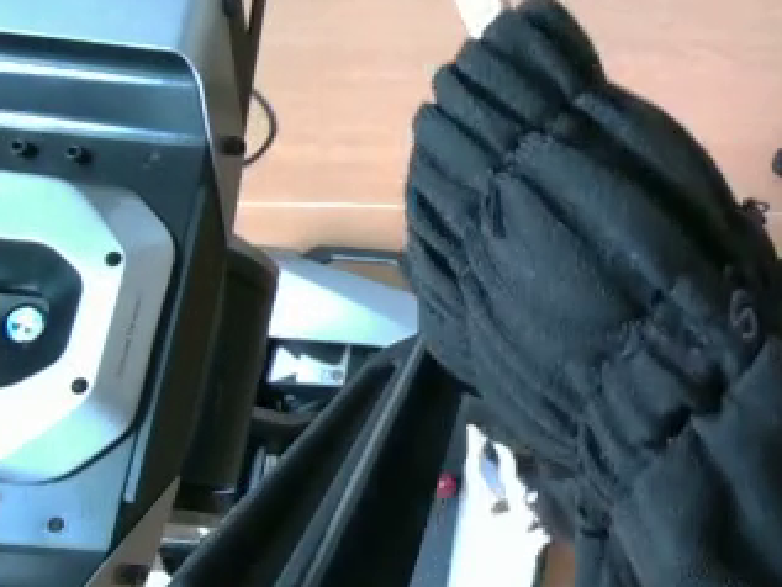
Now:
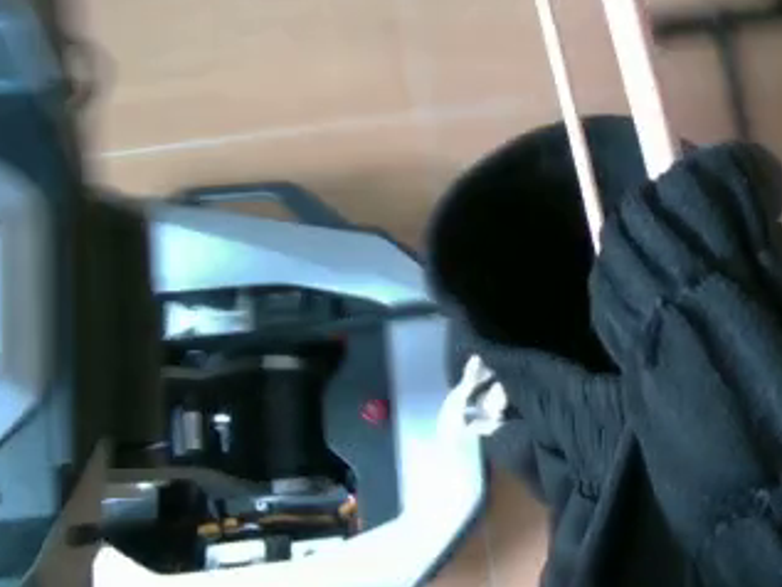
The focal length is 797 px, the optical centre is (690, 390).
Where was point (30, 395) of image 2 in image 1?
[118, 426]
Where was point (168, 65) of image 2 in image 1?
[332, 134]
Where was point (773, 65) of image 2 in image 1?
out of view
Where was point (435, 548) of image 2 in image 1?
out of view
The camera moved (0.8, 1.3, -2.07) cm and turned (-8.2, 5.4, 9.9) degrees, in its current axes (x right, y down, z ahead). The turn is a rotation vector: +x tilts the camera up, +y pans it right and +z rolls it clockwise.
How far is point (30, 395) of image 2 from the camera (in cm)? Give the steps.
Match in image 1: (118, 426)
Lens distortion: too large to triangulate
Depth by eye: about 35.4 cm
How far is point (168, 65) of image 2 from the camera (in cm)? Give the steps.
Match in image 1: (332, 134)
Lens distortion: too large to triangulate
Depth by eye: about 119.8 cm
